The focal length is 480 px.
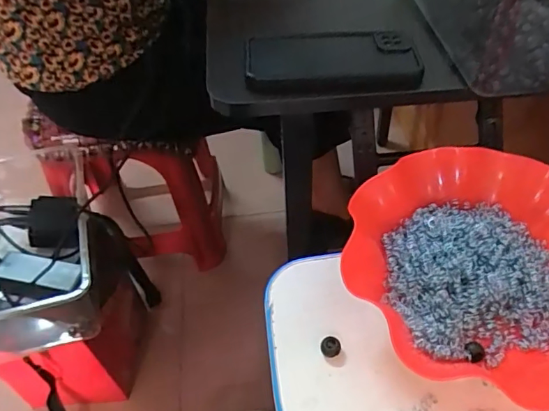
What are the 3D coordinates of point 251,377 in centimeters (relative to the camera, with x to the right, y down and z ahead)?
(-4.8, 37.5, 105.9)

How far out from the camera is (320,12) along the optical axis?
601mm

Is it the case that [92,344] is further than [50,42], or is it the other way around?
[92,344]

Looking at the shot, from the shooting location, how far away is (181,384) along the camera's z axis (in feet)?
3.532

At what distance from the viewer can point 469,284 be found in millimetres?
382

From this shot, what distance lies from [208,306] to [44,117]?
0.559 meters

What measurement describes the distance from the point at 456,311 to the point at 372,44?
0.267 m

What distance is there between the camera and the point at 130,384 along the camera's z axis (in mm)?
1058

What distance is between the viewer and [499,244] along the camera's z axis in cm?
39.6

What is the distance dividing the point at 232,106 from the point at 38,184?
26.89 inches

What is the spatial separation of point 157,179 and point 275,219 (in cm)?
36.4

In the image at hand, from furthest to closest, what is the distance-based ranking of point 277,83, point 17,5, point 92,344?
point 92,344 > point 17,5 > point 277,83

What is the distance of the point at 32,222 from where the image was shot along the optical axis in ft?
2.721

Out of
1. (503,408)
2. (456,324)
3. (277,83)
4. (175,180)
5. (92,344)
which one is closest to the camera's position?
(503,408)

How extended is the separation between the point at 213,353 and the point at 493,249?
85.4 cm

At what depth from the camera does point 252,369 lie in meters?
1.072

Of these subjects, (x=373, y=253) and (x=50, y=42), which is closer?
(x=373, y=253)

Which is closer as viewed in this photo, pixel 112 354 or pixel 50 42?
pixel 50 42

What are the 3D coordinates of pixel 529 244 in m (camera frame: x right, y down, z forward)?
(0.224, 0.035, 0.401)

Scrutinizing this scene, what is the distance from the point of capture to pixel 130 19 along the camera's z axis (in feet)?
2.579

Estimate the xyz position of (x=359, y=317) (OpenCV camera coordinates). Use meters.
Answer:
(0.069, 0.091, 0.386)

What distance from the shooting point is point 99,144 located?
0.919 meters

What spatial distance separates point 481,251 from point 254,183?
1.129 m
